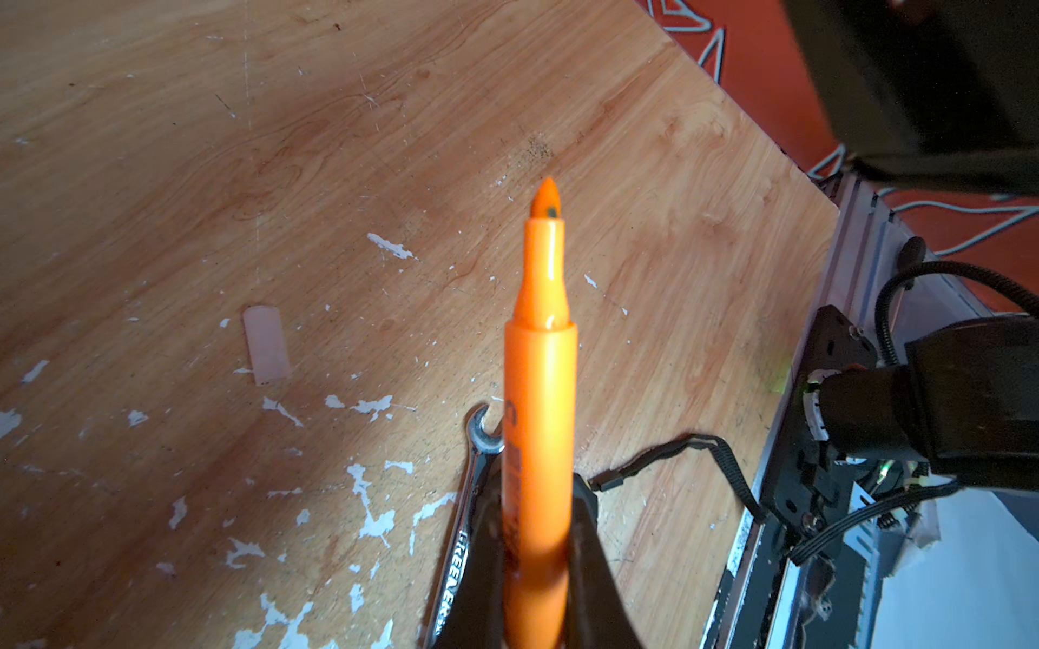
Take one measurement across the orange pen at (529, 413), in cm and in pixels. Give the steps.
Real span: about 1.4 cm
Edges: (504, 413), (574, 414)
Span in the image = sqrt((574 - 504)^2 + (414 - 413)^2) = 70 px
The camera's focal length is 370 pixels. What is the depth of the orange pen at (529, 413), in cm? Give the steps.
Depth = focal length * real span / span in the image = 370 * 1.4 / 70 = 7.4 cm
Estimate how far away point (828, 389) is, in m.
0.29
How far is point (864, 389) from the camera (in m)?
0.27
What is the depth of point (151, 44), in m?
0.21
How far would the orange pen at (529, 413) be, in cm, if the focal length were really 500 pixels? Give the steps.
Depth = focal length * real span / span in the image = 500 * 1.4 / 70 = 10.0 cm
